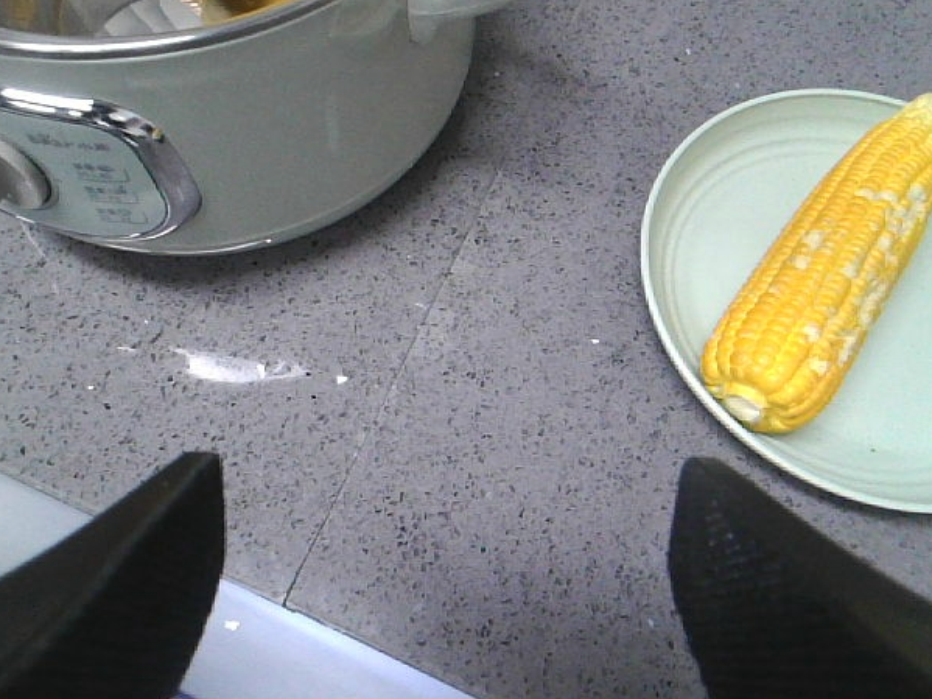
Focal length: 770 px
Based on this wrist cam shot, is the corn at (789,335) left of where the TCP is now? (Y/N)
N
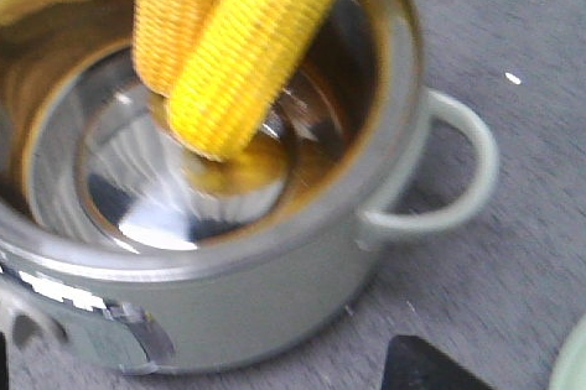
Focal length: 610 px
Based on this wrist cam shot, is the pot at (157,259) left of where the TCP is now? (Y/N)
Y
